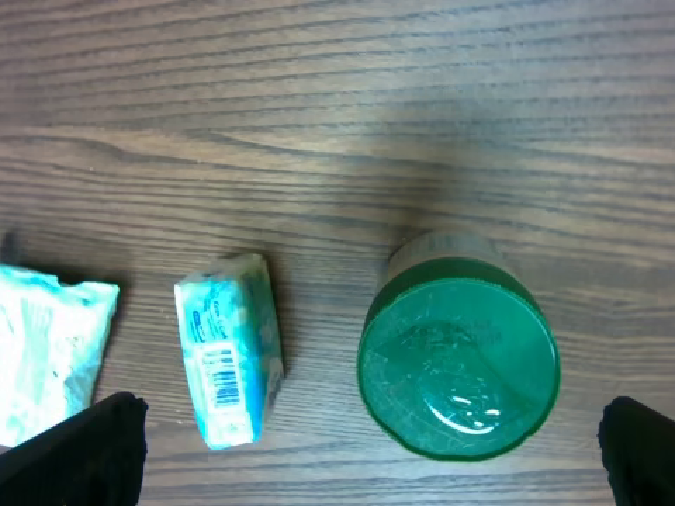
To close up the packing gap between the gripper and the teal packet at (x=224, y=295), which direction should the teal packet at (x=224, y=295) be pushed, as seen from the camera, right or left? Right
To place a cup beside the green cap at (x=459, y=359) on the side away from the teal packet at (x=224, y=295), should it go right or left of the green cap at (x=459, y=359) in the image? Right
